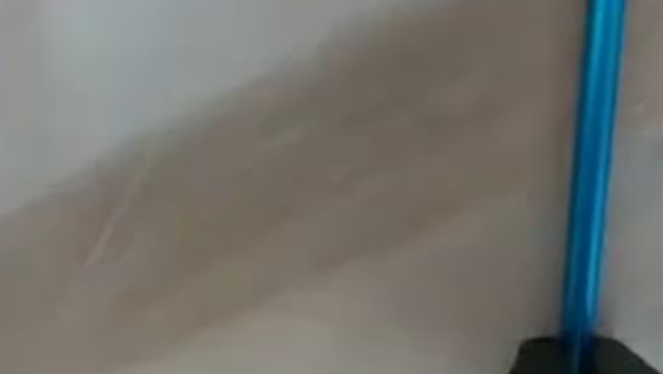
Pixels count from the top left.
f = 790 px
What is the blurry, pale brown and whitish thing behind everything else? It looks like a smooth, pale surface, but it is too blurry to say what kind.
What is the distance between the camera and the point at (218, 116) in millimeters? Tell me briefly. Estimated at 92mm.
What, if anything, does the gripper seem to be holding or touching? Apparently a thin, shiny blue rod
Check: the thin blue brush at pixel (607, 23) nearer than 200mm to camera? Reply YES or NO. YES
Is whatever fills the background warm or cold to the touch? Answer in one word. Unknown
